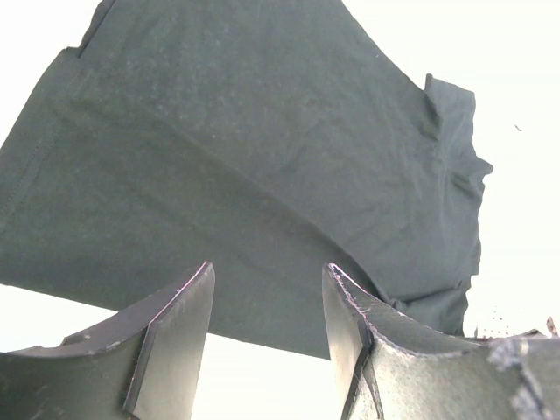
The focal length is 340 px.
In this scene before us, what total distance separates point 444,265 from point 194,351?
0.505 m

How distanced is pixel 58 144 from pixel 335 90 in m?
0.268

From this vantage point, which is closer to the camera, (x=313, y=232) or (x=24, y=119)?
(x=24, y=119)

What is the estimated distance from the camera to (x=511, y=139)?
29.20 inches

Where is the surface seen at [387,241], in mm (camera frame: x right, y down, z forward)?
(129, 36, 433)

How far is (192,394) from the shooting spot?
0.113 meters

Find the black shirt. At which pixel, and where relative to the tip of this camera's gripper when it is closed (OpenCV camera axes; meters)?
(246, 157), offset (-0.026, -0.071, 0.145)

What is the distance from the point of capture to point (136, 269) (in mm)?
235

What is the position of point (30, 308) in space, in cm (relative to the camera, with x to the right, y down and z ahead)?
(-15.0, 5.6, 19.8)

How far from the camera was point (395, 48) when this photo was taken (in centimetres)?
44.3

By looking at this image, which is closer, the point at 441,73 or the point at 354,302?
the point at 354,302

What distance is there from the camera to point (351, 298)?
0.100m

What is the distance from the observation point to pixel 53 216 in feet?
0.666

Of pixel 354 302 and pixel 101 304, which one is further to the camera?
pixel 101 304

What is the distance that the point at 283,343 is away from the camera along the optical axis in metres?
0.324

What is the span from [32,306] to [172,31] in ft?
0.680

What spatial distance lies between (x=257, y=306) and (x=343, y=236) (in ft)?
0.423

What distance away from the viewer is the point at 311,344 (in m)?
0.349
